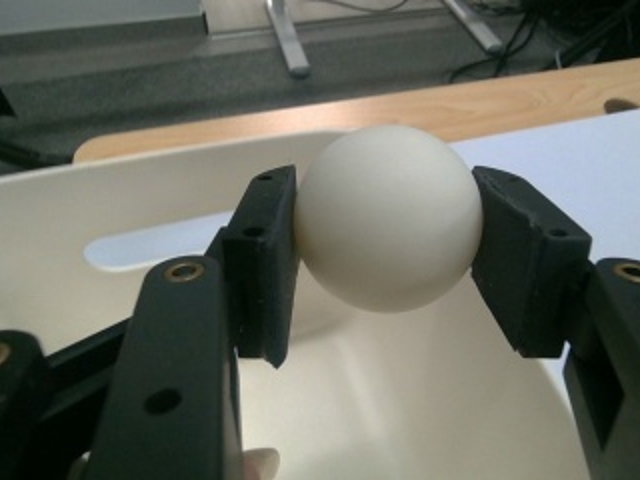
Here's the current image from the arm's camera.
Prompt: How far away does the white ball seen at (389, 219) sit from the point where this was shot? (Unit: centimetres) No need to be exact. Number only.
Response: 10

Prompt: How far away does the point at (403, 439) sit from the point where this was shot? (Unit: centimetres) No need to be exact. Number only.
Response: 24

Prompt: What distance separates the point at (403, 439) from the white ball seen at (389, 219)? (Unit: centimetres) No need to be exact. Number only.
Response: 18

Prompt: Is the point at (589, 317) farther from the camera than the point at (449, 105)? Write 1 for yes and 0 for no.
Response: 0

